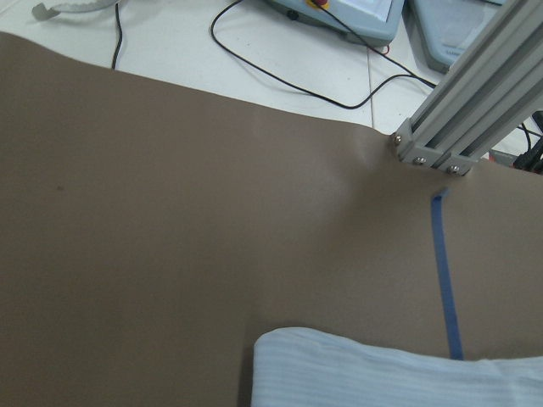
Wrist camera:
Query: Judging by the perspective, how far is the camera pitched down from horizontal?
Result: 57 degrees
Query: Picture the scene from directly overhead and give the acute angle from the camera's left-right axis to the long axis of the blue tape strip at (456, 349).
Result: 82 degrees
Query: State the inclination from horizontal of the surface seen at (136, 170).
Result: 0 degrees
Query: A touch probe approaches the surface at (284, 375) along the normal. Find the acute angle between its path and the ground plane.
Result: 73 degrees
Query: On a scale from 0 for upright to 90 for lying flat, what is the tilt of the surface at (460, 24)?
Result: 89 degrees
